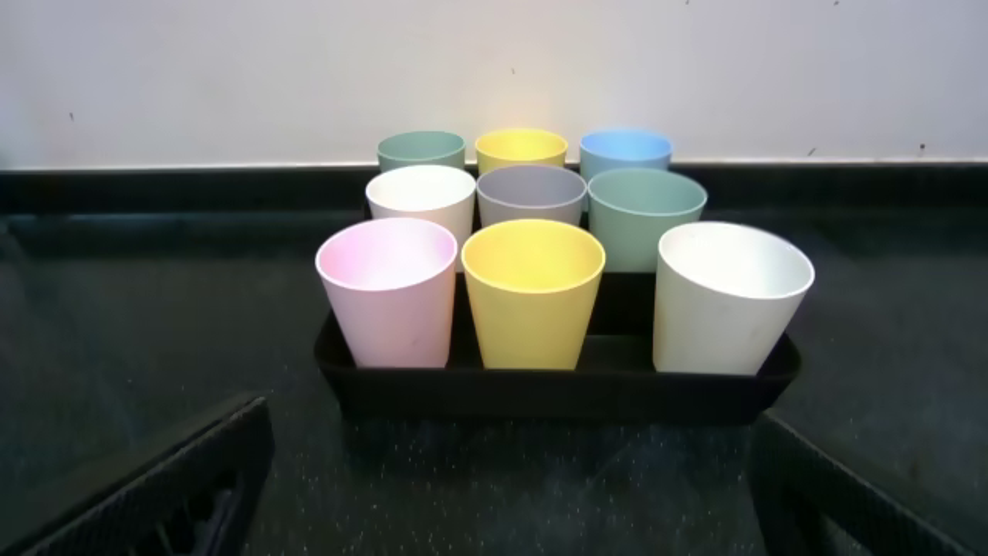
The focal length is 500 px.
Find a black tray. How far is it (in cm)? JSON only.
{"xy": [558, 396], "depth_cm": 26.9}
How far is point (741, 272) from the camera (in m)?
0.277
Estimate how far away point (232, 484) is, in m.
0.083
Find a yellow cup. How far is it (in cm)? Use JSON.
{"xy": [531, 294], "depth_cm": 23.7}
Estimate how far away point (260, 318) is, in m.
0.369
